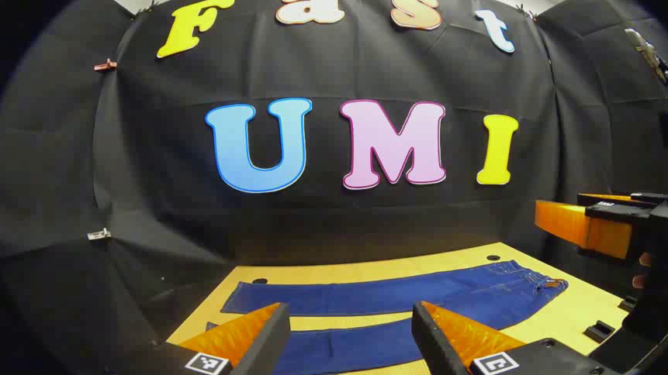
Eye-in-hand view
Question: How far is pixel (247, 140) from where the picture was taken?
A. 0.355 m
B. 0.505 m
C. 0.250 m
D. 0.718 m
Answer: D

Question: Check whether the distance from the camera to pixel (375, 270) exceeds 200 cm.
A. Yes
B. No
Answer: B

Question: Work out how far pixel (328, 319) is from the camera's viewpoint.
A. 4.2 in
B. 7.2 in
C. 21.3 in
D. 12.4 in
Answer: C

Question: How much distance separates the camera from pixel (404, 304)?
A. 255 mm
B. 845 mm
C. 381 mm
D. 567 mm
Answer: D

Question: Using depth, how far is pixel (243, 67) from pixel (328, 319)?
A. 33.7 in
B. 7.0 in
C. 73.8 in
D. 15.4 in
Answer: A

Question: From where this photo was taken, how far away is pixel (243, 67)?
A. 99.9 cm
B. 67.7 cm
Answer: B

